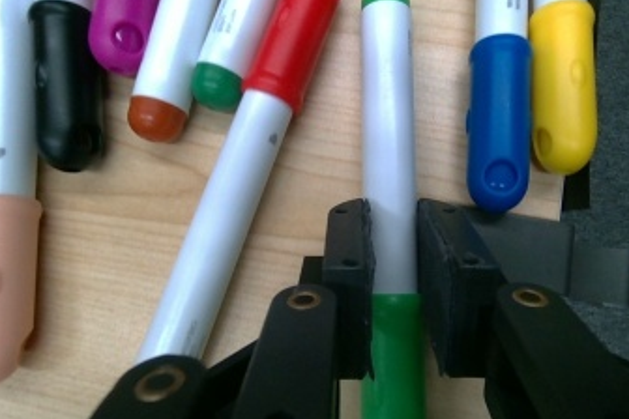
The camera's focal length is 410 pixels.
Which side, left or right, should the arm veer to deliberately nudge the green cap @ [216, 81]?
left
In a horizontally flipped copy of this photo, is the green cap @ [216, 81] to the right or left of the blue-capped marker @ [498, 113]?
right
